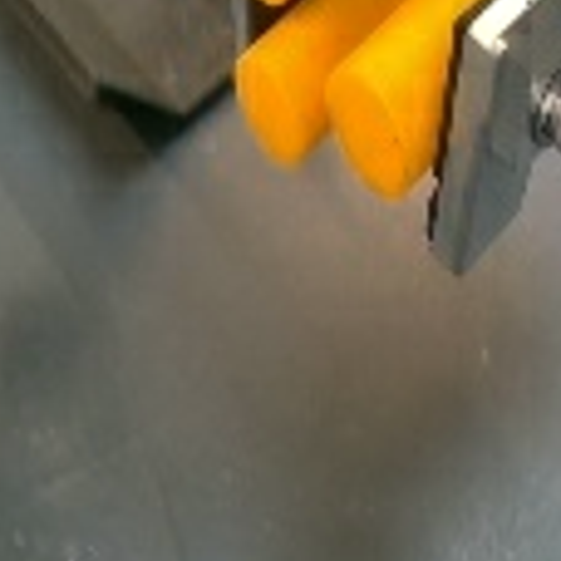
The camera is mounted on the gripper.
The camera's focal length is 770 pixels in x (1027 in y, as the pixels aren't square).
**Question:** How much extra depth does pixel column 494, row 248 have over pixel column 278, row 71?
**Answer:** 11.9 cm

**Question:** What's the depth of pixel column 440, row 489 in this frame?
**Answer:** 21.3 cm

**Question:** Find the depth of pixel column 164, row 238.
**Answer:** 25.5 cm

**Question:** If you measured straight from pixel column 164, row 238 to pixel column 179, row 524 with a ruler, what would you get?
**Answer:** 7.4 cm

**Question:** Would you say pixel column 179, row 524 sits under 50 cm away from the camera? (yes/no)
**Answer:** Yes

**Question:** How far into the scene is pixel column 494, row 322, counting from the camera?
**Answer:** 23.5 cm

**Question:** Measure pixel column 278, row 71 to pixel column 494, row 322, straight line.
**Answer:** 13.1 cm

